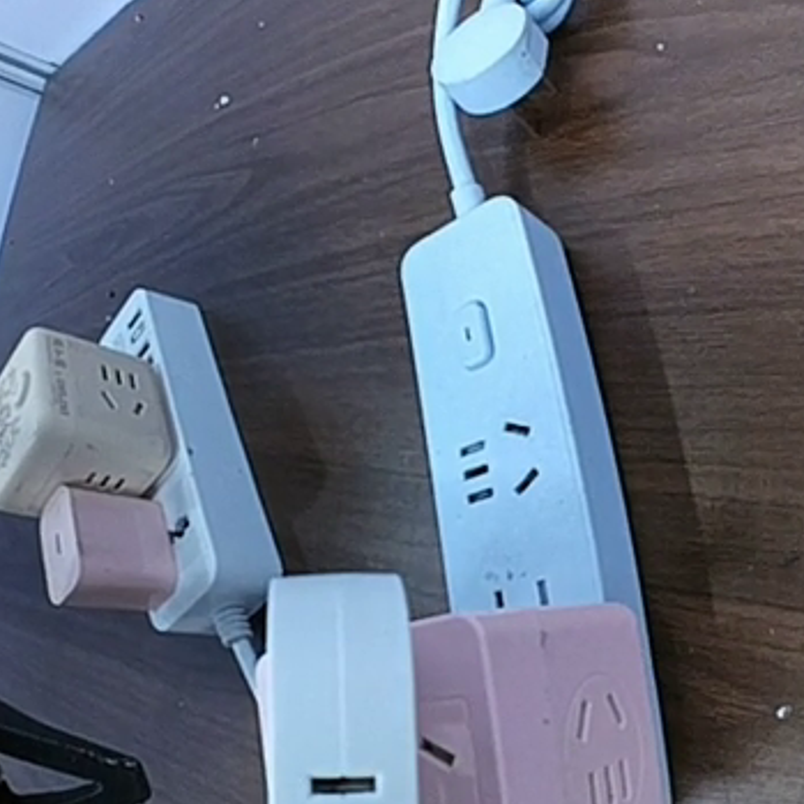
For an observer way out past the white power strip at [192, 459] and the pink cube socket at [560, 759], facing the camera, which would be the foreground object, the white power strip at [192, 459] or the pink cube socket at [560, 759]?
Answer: the white power strip
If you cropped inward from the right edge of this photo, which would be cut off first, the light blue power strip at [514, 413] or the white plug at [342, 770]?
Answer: the light blue power strip
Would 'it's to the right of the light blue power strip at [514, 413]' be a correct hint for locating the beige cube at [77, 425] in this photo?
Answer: no
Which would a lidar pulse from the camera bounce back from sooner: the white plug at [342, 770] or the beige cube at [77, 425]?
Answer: the white plug
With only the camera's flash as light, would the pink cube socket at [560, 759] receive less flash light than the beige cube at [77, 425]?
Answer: no
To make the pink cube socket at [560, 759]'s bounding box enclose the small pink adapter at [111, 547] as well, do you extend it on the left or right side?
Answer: left
